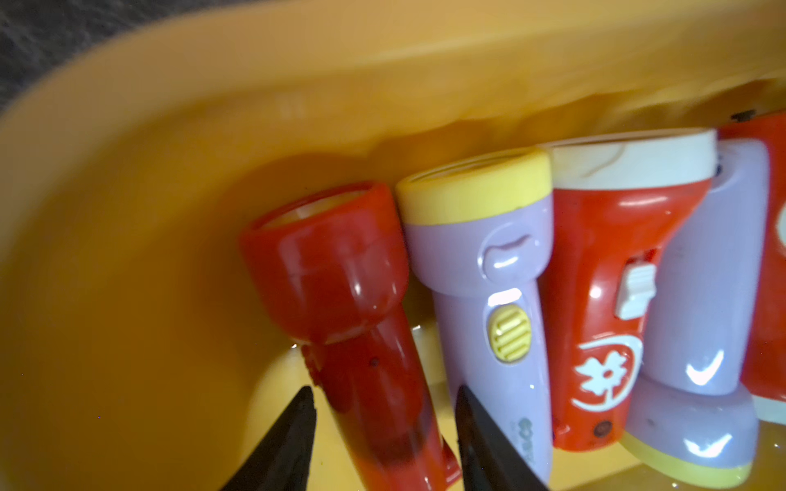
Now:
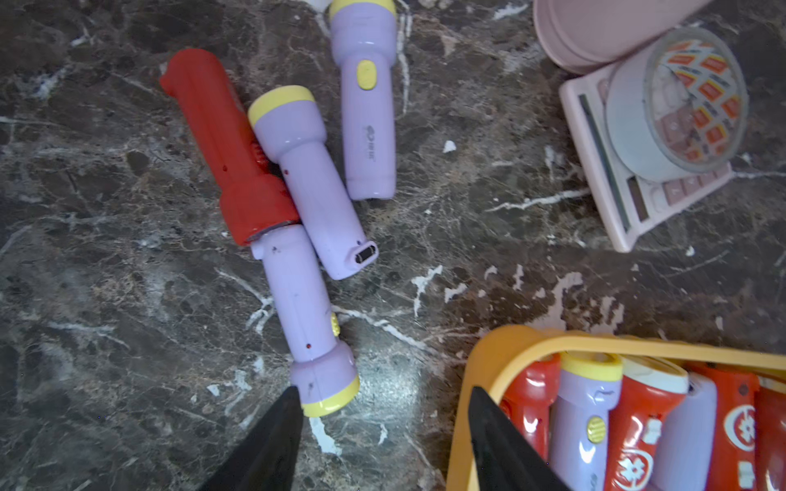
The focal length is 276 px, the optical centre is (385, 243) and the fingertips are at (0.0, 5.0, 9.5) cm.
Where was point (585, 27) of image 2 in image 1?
out of view
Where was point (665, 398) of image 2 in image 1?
[660, 210]
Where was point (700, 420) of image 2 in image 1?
[737, 228]
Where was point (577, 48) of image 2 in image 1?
out of view
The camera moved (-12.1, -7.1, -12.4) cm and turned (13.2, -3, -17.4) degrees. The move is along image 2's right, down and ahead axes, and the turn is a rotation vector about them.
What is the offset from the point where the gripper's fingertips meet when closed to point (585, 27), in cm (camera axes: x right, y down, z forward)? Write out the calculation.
Same point in image 1: out of view, so can't triangulate
Estimated depth ~ 18.8 cm
Right of the camera ~ 13.7 cm
Down from the camera ~ -13.9 cm
From the fingertips = (right, down, depth) - fingertips = (13.7, -13.9, 18.8) - (0.0, 5.0, 9.5) = (13.7, -18.9, 9.3) cm
Would closing now pinch that exact spot? no
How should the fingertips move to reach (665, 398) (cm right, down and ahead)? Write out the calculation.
Same point in image 1: (660, 210)
Lens distortion: small, but non-square pixels can throw off triangulation
Estimated depth ~ 19.3 cm
Right of the camera ~ 19.7 cm
Down from the camera ~ 10.2 cm
From the fingertips = (right, down, depth) - fingertips = (19.7, 10.2, 19.3) - (0.0, 5.0, 9.5) = (19.7, 5.2, 9.8) cm
Would closing now pinch that exact spot? no
